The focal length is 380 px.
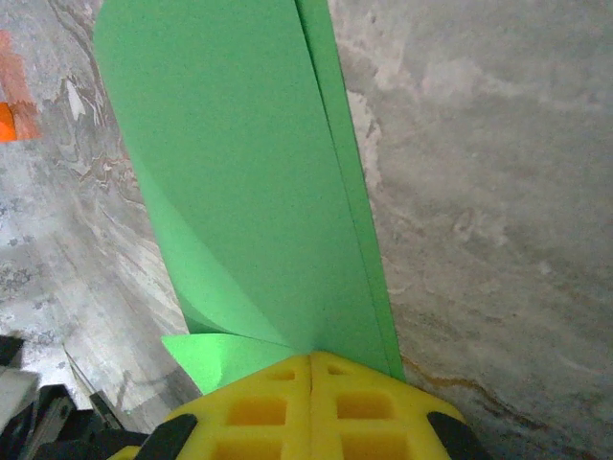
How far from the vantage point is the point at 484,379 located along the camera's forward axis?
0.199ft

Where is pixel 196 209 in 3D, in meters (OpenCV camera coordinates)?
(-0.034, -0.006, 0.115)

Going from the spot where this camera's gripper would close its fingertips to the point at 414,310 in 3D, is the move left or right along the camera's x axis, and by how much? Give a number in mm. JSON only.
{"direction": "right", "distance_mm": 18}

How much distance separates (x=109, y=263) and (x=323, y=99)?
0.658ft

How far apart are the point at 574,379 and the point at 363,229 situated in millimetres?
38

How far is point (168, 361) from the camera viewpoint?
0.195 m

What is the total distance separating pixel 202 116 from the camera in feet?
0.314

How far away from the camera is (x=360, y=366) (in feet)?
0.268

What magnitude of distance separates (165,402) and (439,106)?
9.38 inches

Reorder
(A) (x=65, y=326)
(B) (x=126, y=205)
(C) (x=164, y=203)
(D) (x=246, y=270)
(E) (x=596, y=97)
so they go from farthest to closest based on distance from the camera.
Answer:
(A) (x=65, y=326) → (B) (x=126, y=205) → (C) (x=164, y=203) → (D) (x=246, y=270) → (E) (x=596, y=97)

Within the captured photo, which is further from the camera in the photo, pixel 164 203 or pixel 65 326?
pixel 65 326

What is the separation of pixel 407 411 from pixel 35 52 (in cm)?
24.6

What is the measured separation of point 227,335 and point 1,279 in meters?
0.672

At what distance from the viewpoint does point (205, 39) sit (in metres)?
0.085

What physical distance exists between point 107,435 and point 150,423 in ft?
0.442

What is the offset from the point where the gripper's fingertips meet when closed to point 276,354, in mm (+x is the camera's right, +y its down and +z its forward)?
(-10, 0, 13)

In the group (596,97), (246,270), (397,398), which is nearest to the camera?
(596,97)

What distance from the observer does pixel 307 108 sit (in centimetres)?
6.9

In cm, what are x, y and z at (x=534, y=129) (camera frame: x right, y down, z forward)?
(2.8, -1.2, 4.5)

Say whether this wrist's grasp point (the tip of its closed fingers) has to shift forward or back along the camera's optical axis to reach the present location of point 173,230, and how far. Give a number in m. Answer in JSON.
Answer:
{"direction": "forward", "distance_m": 0.040}

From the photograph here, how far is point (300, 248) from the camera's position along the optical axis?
0.084 meters

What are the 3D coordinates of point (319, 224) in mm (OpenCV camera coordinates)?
(2, -1, 77)

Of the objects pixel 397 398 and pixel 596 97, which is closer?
pixel 596 97

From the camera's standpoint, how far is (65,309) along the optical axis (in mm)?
464

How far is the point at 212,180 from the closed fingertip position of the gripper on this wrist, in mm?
57

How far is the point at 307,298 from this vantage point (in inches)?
3.44

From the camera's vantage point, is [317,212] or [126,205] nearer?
[317,212]
